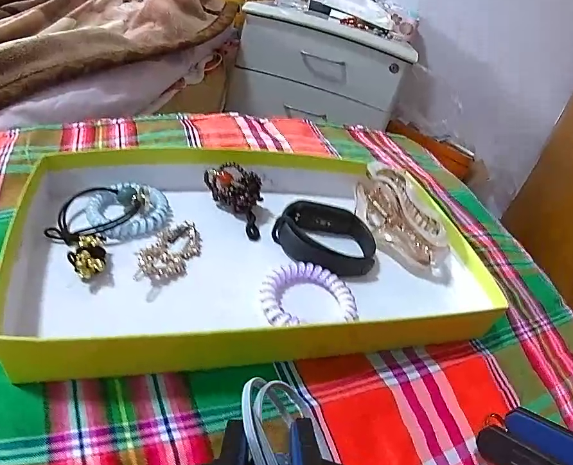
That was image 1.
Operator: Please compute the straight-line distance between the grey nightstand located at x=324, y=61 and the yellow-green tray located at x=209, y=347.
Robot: Approximately 842mm
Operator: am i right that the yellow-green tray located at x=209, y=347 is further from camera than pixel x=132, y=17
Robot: No
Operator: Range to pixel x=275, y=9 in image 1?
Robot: Approximately 807mm
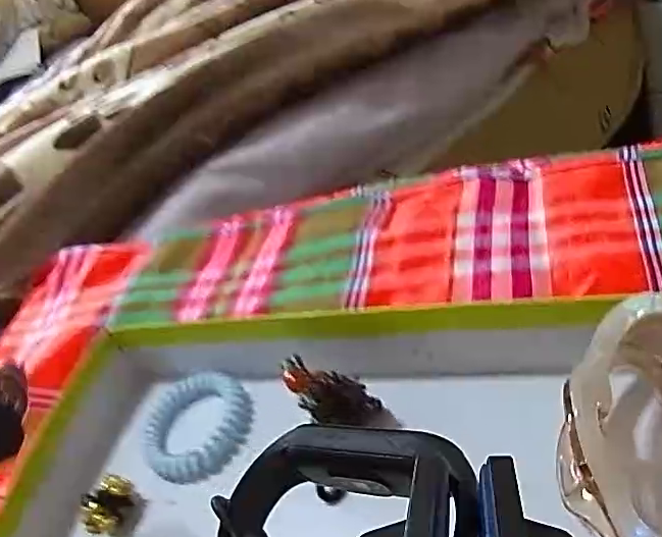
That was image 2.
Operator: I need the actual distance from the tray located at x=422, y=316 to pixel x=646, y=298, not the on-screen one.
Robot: Approximately 80mm
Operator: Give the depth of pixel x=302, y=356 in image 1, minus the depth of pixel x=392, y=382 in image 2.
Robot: -60mm
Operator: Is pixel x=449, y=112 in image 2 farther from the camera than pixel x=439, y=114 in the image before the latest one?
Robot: No
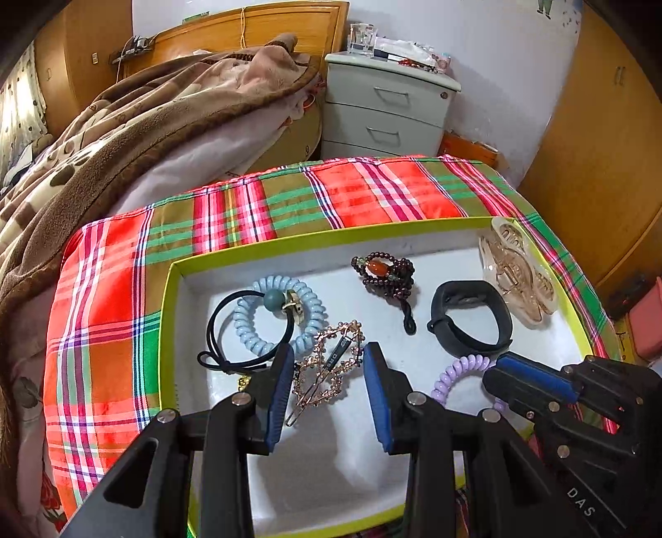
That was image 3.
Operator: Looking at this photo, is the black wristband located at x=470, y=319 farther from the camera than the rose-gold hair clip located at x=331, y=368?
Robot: Yes
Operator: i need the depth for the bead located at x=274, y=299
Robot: Approximately 144mm
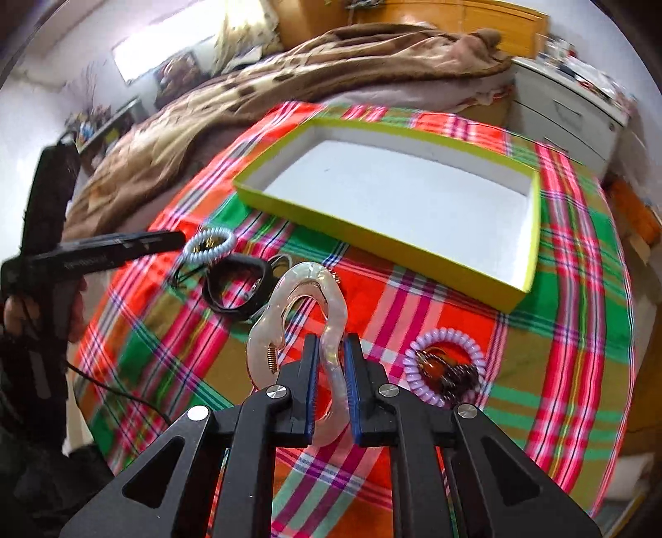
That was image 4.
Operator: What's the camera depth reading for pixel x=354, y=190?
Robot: Approximately 238mm
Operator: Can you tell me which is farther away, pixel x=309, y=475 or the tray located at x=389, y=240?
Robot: The tray located at x=389, y=240
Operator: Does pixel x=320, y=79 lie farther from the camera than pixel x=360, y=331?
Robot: Yes
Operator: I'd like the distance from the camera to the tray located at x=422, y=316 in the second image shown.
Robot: Approximately 226mm
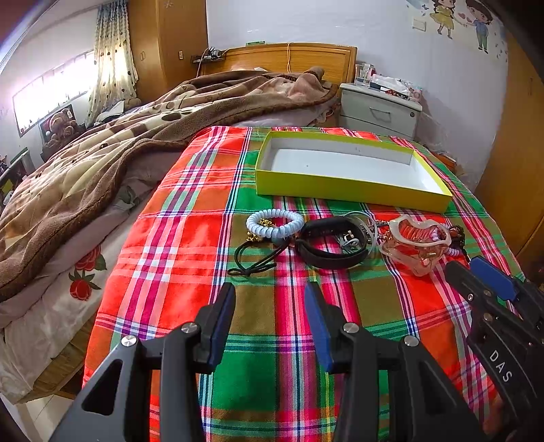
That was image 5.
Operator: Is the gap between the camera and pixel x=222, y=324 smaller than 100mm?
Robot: Yes
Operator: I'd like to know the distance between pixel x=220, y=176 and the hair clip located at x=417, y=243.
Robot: Approximately 259mm
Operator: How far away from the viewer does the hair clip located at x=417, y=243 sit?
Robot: Approximately 153mm
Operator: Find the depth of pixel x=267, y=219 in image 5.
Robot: Approximately 214mm
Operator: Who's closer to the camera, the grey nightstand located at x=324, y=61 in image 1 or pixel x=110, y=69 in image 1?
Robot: Pixel x=110, y=69 in image 1
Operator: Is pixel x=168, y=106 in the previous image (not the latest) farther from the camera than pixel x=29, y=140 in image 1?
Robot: Yes
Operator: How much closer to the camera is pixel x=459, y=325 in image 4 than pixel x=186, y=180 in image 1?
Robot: 115mm
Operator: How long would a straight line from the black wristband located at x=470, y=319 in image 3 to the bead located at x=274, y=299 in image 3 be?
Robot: Approximately 134mm
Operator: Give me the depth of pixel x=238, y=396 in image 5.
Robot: Approximately 105mm
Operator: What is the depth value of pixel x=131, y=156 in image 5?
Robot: Approximately 371mm
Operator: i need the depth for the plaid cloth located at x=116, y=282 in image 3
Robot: Approximately 147mm
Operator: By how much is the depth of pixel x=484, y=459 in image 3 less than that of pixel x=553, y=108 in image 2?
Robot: 671mm
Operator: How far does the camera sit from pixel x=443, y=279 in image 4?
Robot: Approximately 167mm
